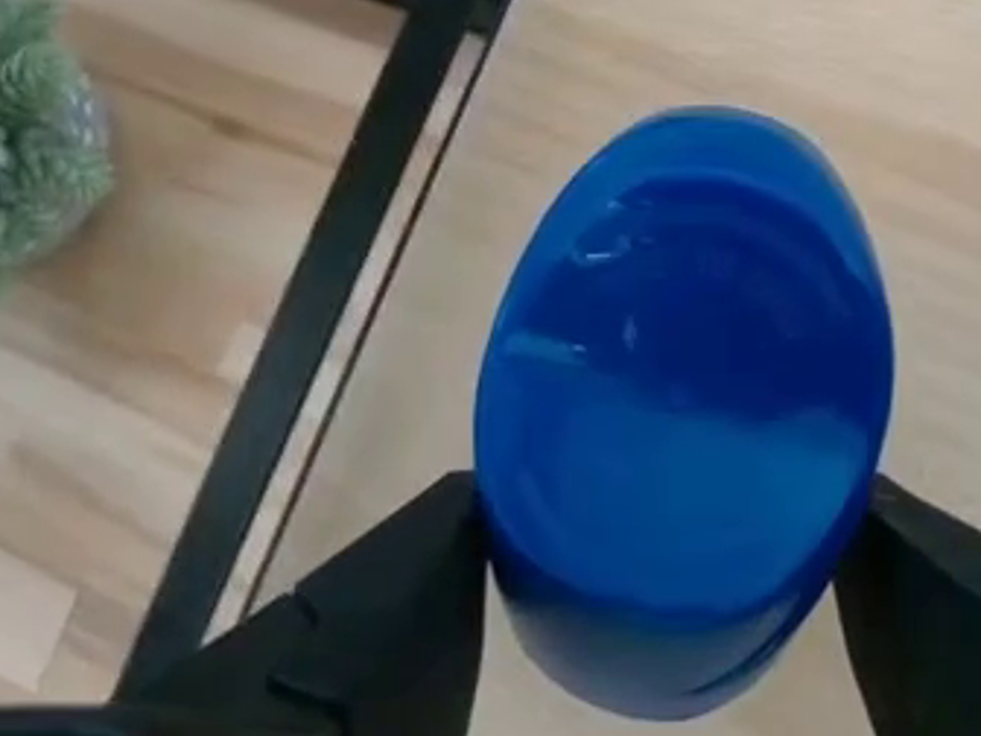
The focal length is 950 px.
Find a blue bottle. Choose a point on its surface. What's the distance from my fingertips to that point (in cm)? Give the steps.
Where the fingertips would meet: at (671, 506), depth ≈ 10.9 cm
Blue bottle: at (687, 357), depth ≈ 9.1 cm
Ahead = object depth - fingertip depth = 9.1 - 10.9 = -1.8 cm
Right of the fingertips ≈ 0.0 cm
Down from the fingertips ≈ -1.7 cm
Total distance = sqrt(ahead^2 + right^2 + down^2) = sqrt((-1.8)^2 + 0.0^2 + (-1.7)^2) = 2.5 cm
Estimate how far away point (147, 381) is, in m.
0.365
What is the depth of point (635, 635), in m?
0.090
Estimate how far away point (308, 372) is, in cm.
16.3
